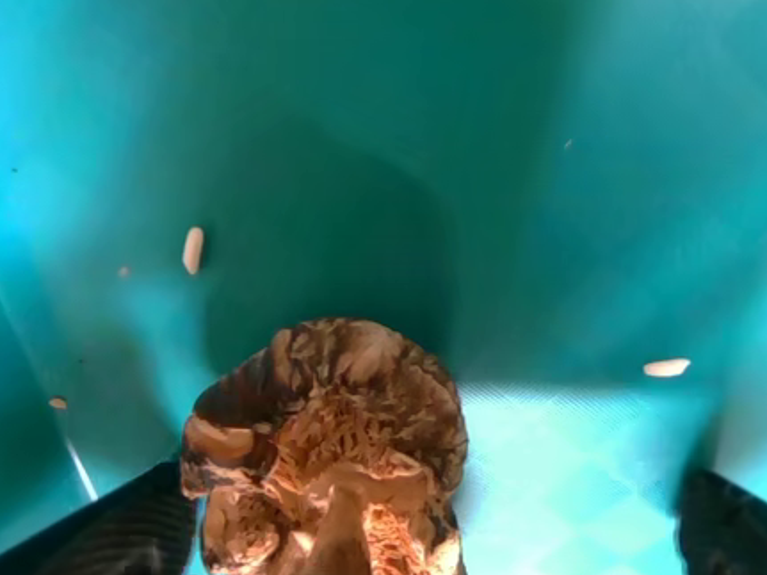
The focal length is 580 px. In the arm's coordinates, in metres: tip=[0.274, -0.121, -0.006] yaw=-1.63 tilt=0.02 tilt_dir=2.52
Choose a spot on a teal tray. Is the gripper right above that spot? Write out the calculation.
Teal tray: at (671, 129)
Going straight down, the gripper lands at: (434, 494)
Offset right in the image ≈ 0.028 m
Offset up in the image ≈ 0.060 m
Image right, in the arm's axes = (cos(yaw), sin(yaw)) = (cos(-1.63), sin(-1.63)) = (-0.059, -0.998)
Image up, in the arm's axes = (-sin(yaw), cos(yaw)) = (0.998, -0.059)
Move = offset right * image right + offset up * image up = 0.028 * (-0.059, -0.998) + 0.060 * (0.998, -0.059) = (0.058, -0.031) m
Target = tip + move = (0.274, -0.121) + (0.058, -0.031) = (0.332, -0.152) m
Distance to move = sqrt(0.058^2 + (-0.031)^2) = 0.066 m
Lined up (within 0.02 m)? 0.066 >= 0.02, so no
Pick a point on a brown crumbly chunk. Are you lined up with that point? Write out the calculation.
Brown crumbly chunk: at (330, 458)
Going straight down, the gripper lands at: (434, 494)
Offset right in the image ≈ -0.013 m
Offset up in the image ≈ 0.020 m
Image right, in the arm's axes = (cos(yaw), sin(yaw)) = (cos(-1.63), sin(-1.63)) = (-0.059, -0.998)
Image up, in the arm's axes = (-sin(yaw), cos(yaw)) = (0.998, -0.059)
Move = offset right * image right + offset up * image up = -0.013 * (-0.059, -0.998) + 0.020 * (0.998, -0.059) = (0.021, 0.012) m
Target = tip + move = (0.274, -0.121) + (0.021, 0.012) = (0.295, -0.109) m
Distance to move = sqrt(0.021^2 + 0.012^2) = 0.024 m
Lined up (within 0.02 m)? 0.024 >= 0.02, so no
